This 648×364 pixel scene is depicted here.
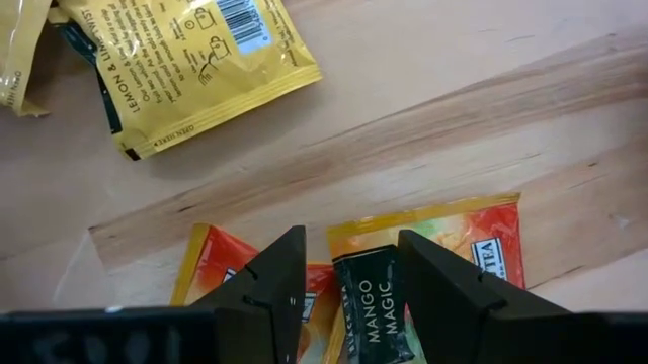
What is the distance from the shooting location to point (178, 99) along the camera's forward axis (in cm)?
11.7

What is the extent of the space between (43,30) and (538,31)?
0.189 metres

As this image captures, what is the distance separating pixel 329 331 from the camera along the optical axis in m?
0.129

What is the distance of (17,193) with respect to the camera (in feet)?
0.396

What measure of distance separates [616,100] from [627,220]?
0.165 ft

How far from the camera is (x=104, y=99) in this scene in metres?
0.116

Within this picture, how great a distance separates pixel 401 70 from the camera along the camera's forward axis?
0.128 metres

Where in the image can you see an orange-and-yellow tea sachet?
[459,249]

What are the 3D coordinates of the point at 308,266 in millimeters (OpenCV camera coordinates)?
(-7, 31, 127)

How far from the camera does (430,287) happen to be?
0.264 feet

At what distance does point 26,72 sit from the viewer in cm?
10.9

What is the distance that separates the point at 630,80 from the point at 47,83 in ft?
0.749

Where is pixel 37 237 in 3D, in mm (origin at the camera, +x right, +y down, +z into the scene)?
(-109, 19, 122)

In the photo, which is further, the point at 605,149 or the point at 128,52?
the point at 605,149

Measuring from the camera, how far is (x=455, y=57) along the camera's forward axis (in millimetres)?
129

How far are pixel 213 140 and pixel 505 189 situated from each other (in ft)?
0.386
